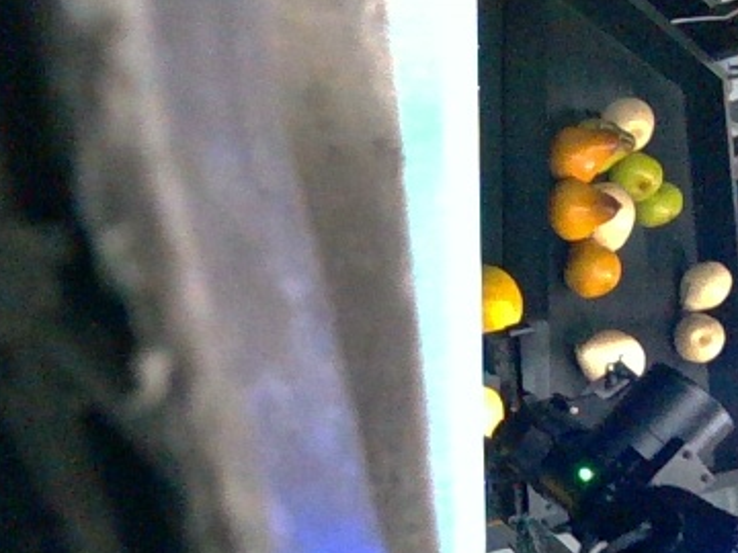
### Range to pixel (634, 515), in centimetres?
approximately 40.8 cm

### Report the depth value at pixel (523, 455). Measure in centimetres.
approximately 45.9 cm

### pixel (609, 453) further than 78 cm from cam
no

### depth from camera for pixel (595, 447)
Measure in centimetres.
approximately 43.5 cm

